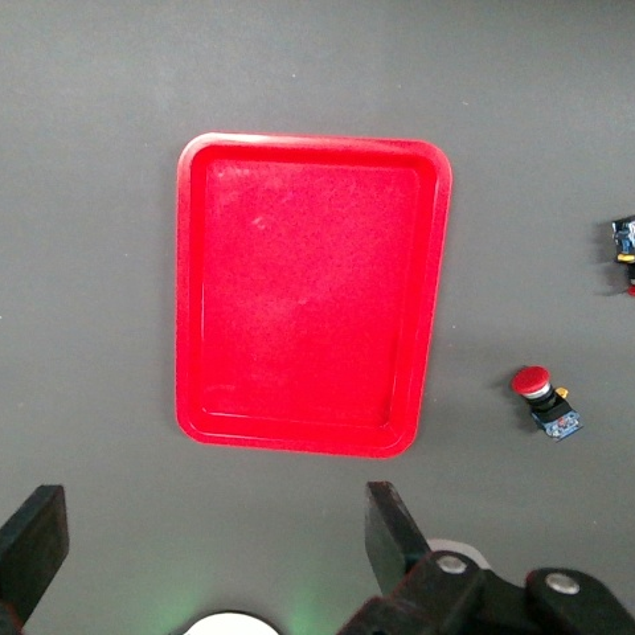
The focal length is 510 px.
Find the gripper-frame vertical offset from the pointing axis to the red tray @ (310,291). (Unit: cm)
Up 6.2 centimetres
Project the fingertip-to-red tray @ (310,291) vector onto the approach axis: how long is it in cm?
39.8 centimetres
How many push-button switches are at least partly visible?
Two
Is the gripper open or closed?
Open
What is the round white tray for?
The tray isn't round and white; it is red and rectangular, and its purpose isn't shown.
